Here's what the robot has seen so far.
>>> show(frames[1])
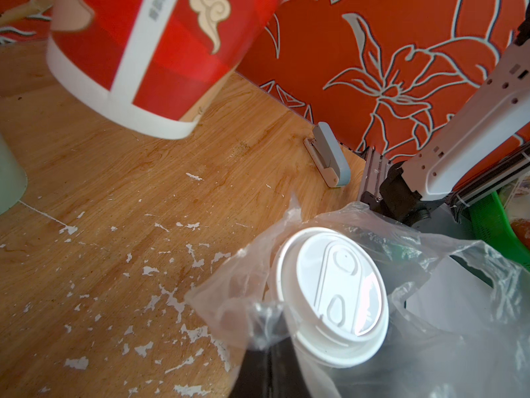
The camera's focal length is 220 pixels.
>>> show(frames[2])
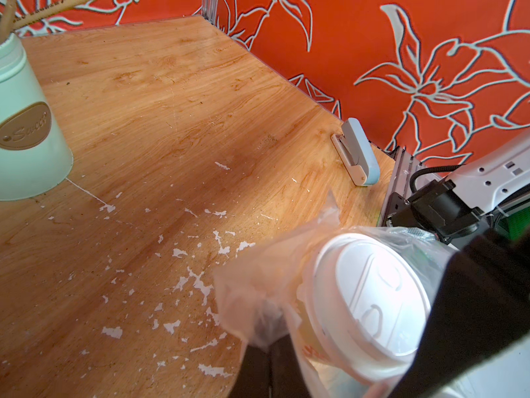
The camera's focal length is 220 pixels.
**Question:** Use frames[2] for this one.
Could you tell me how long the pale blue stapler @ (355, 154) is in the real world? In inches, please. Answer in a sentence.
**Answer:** Lengthwise, the pale blue stapler @ (355, 154) comes in at around 6 inches.

